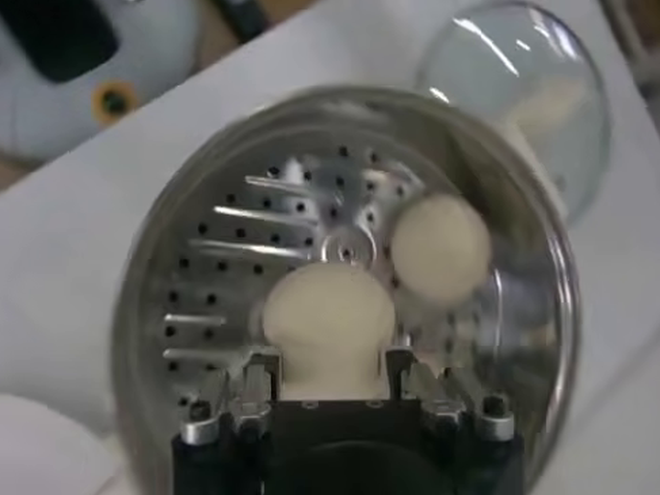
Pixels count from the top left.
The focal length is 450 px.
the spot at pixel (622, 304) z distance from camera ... 612 millimetres.
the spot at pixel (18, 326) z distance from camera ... 379 millimetres.
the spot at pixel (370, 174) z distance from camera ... 336 millimetres.
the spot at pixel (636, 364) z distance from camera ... 614 millimetres.
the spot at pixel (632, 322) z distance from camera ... 617 millimetres.
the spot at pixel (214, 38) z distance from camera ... 1156 millimetres.
